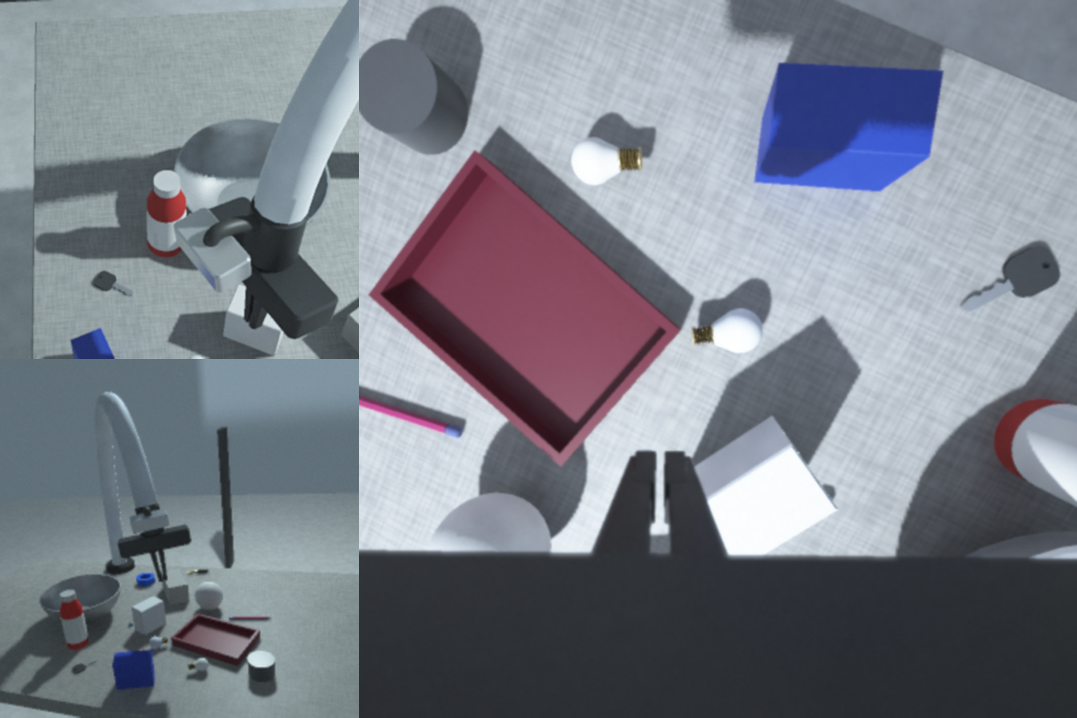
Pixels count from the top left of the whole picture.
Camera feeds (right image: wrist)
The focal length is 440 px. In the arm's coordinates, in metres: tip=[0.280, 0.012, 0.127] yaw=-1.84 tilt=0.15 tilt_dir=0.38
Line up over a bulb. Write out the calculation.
Bulb: pixel (731, 332)
Where the gripper would land: (681, 393)
Gap right in the picture ≈ 0.028 m
Gap up in the picture ≈ 0.038 m
Picture right, in the arm's axes = (cos(yaw), sin(yaw)) = (cos(-1.84), sin(-1.84)) = (-0.266, -0.964)
Picture up, in the arm's axes = (-sin(yaw), cos(yaw)) = (0.964, -0.266)
Move = gap right · picture right + gap up · picture up = 0.028 · (-0.266, -0.964) + 0.038 · (0.964, -0.266) = (0.029, -0.037) m
Target = tip + move = (0.280, 0.012) + (0.029, -0.037) = (0.309, -0.025) m
Length of the move = √(0.029² + (-0.037)²) = 0.047 m
Already lined up (within 0.02 m)? 0.047 ≥ 0.02, so no
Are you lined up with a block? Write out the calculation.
Block: pixel (762, 491)
Where the gripper would land: (681, 393)
Gap right in the picture ≈ 0.041 m
Gap up in the picture ≈ -0.035 m
Picture right, in the arm's axes = (cos(yaw), sin(yaw)) = (cos(-1.84), sin(-1.84)) = (-0.266, -0.964)
Picture up, in the arm's axes = (-sin(yaw), cos(yaw)) = (0.964, -0.266)
Move = gap right · picture right + gap up · picture up = 0.041 · (-0.266, -0.964) + (-0.035) · (0.964, -0.266) = (-0.045, -0.030) m
Target = tip + move = (0.280, 0.012) + (-0.045, -0.030) = (0.235, -0.018) m
Length of the move = √((-0.045)² + (-0.030)²) = 0.054 m
Lined up (within 0.02 m)? 0.054 ≥ 0.02, so no
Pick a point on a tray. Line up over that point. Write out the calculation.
Tray: pixel (521, 308)
Where the gripper would land: (681, 393)
Gap right in the picture ≈ -0.097 m
Gap up in the picture ≈ 0.050 m
Picture right, in the arm's axes = (cos(yaw), sin(yaw)) = (cos(-1.84), sin(-1.84)) = (-0.266, -0.964)
Picture up, in the arm's axes = (-sin(yaw), cos(yaw)) = (0.964, -0.266)
Move = gap right · picture right + gap up · picture up = -0.097 · (-0.266, -0.964) + 0.050 · (0.964, -0.266) = (0.074, 0.080) m
Target = tip + move = (0.280, 0.012) + (0.074, 0.080) = (0.354, 0.092) m
Length of the move = √(0.074² + 0.080²) = 0.109 m
Already lined up (within 0.02 m)? 0.109 ≥ 0.02, so no
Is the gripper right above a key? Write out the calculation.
Key: pixel (1020, 277)
Where the gripper would land: (681, 393)
Gap right in the picture ≈ 0.181 m
Gap up in the picture ≈ 0.066 m
Picture right, in the arm's axes = (cos(yaw), sin(yaw)) = (cos(-1.84), sin(-1.84)) = (-0.266, -0.964)
Picture up, in the arm's axes = (-sin(yaw), cos(yaw)) = (0.964, -0.266)
Move = gap right · picture right + gap up · picture up = 0.181 · (-0.266, -0.964) + 0.066 · (0.964, -0.266) = (0.015, -0.192) m
Target = tip + move = (0.280, 0.012) + (0.015, -0.192) = (0.295, -0.180) m
Length of the move = √(0.015² + (-0.192)²) = 0.193 m
Lined up (within 0.02 m)? 0.193 ≥ 0.02, so no
